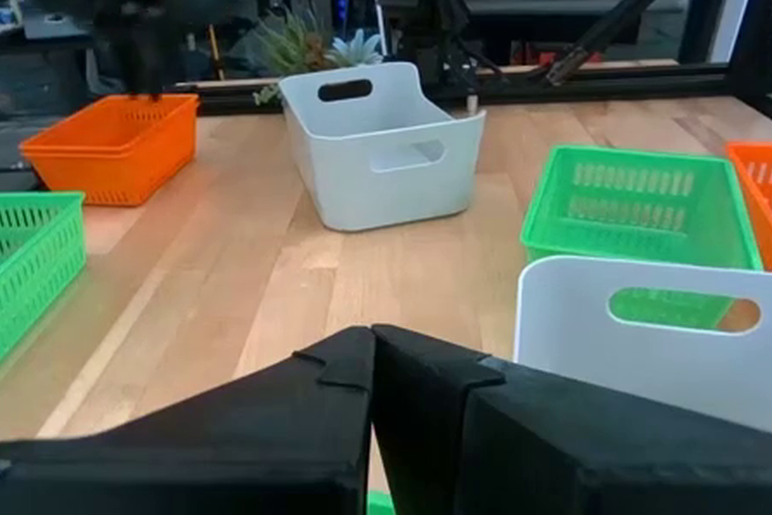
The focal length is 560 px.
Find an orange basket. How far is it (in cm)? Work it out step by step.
Location: (109, 171)
Endpoints: (21, 150), (194, 150)
Size in pixels = 194 - 21 = 173 px
Real size ≈ 17.4 cm
Depth = focal length · real size / size in pixels = 560 · 17.4 / 173 = 56.3 cm
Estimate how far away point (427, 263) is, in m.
0.412
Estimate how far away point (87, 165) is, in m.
0.517
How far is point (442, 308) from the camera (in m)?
0.366
